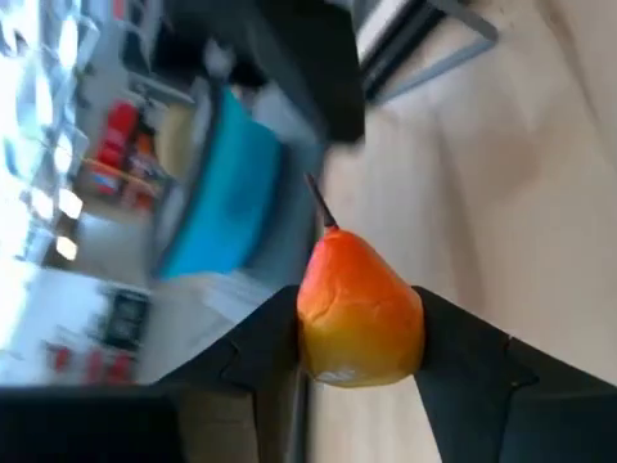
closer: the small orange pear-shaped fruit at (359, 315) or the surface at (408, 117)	the small orange pear-shaped fruit at (359, 315)
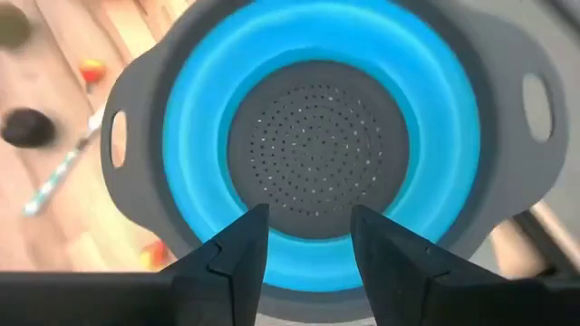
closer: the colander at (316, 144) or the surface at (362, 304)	the surface at (362, 304)
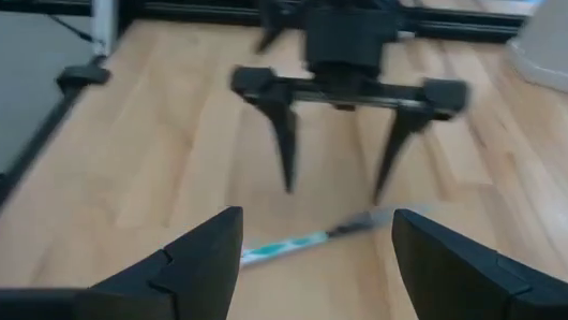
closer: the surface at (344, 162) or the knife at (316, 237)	the knife at (316, 237)
